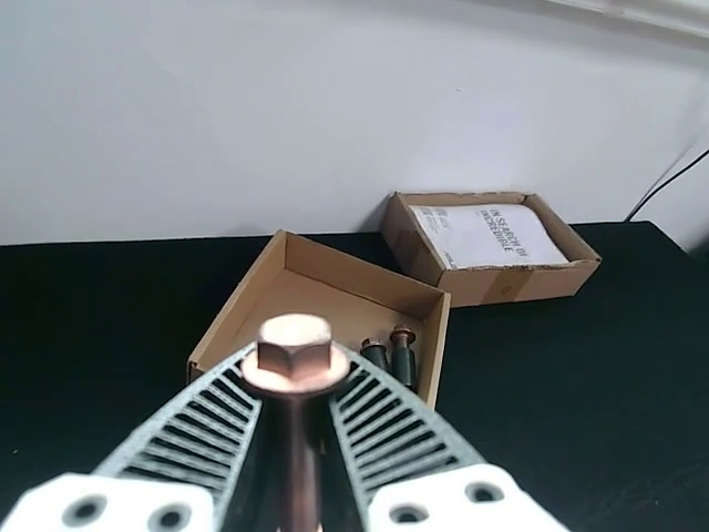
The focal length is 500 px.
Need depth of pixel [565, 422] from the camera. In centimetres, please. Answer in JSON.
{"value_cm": 40.1}

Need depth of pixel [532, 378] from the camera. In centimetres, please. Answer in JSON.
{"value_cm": 42.9}

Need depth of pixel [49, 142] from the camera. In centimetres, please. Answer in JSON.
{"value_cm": 35.0}

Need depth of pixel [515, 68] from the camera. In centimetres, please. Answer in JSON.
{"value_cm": 44.9}

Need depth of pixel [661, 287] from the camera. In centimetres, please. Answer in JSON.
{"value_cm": 59.8}

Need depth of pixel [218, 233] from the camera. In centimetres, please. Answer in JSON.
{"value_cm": 45.7}

